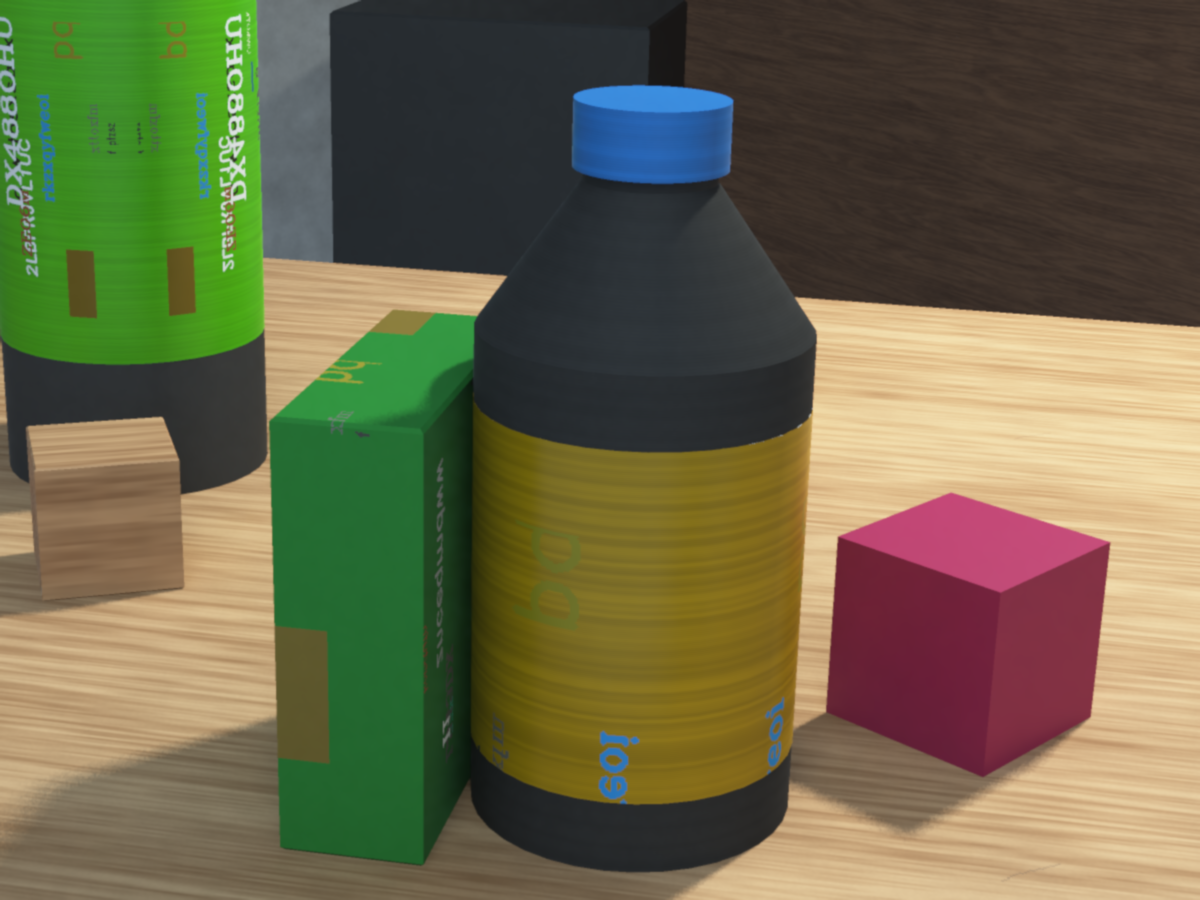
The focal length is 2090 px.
[request] The block at (x=966, y=630) or the bottle at (x=639, y=507): which one is nearer the camera?
[reply] the bottle
[request] Checking: how far is the block at (x=966, y=630) from the bottle at (x=639, y=507), in cm?
[reply] 9.7 centimeters
[request] How far away does the box at (x=375, y=592) sit from the point where this was shot, in cm?
[reply] 39.1 centimeters
[request] Can you tell if point (x=121, y=872) is more than 83 centimeters away from the camera?
[reply] no
[request] In terms of depth, which comes first from the camera: point (x=843, y=55) or the cube at (x=105, y=508)?
[reply] the cube at (x=105, y=508)
[request] Let me know the depth of point (x=1039, y=683). Give it in cm.
[reply] 45.7 centimeters
[request] Tell me how far into the scene point (x=937, y=573) sits, measured from the camera. Give it in cm.
[reply] 44.6 centimeters
[request] Using depth, how far is the box at (x=375, y=592) from the cube at (x=105, y=508), in cm?
[reply] 15.6 centimeters
